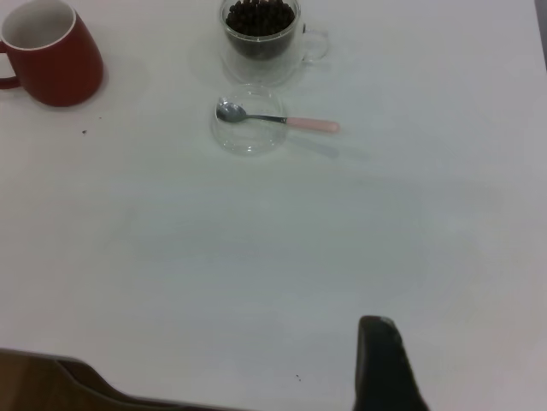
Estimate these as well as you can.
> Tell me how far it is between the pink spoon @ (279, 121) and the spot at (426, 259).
0.214 meters
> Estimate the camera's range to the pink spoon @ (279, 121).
0.572 meters
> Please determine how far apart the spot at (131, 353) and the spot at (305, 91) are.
0.335 meters
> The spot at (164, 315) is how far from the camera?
0.474 meters
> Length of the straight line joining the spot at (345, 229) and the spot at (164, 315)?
0.190 meters
